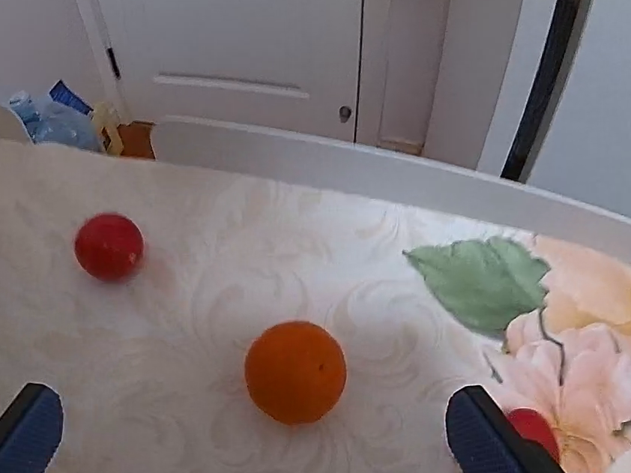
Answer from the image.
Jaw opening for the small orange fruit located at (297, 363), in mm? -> 34 mm
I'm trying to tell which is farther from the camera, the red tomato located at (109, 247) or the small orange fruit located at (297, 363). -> the red tomato
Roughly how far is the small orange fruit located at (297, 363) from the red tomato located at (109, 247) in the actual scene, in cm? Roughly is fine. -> 10 cm
